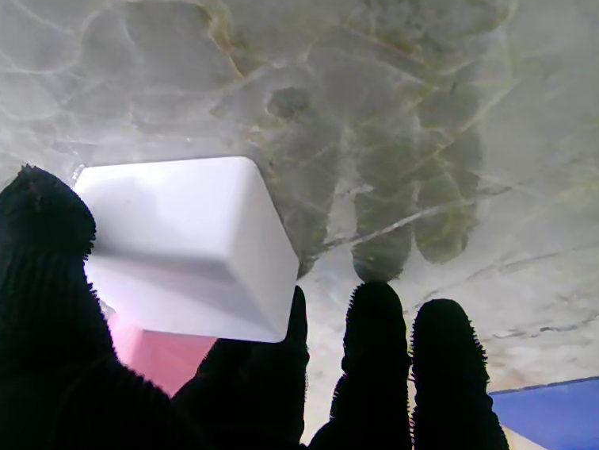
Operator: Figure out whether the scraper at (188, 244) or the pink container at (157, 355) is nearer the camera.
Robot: The scraper
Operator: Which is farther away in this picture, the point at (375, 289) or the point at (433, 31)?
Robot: The point at (375, 289)
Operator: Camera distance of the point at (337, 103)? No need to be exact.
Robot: 94 mm
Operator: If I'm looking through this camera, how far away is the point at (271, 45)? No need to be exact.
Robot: 85 mm
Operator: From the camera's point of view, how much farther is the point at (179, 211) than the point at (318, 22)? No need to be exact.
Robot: 20 mm
